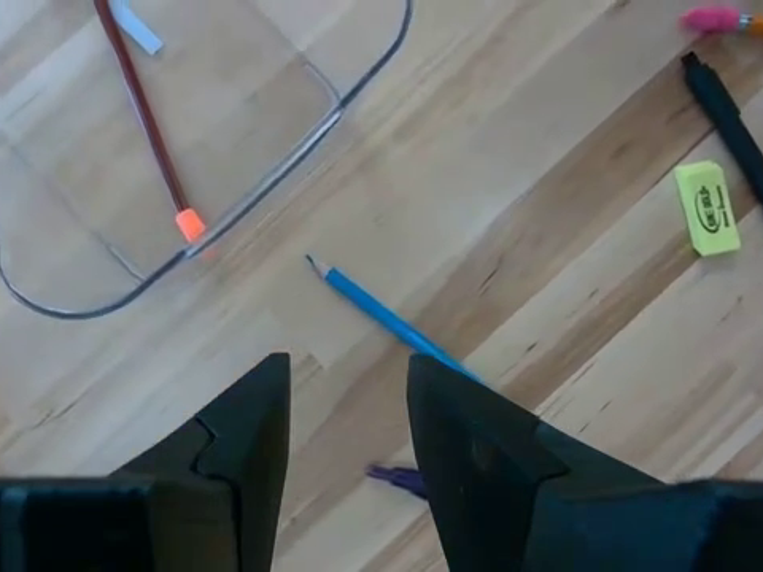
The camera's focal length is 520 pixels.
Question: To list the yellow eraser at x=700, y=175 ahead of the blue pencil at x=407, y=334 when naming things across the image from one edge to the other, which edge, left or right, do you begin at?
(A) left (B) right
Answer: B

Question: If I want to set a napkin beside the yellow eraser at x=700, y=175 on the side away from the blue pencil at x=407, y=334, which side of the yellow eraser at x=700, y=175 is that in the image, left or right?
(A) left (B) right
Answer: B

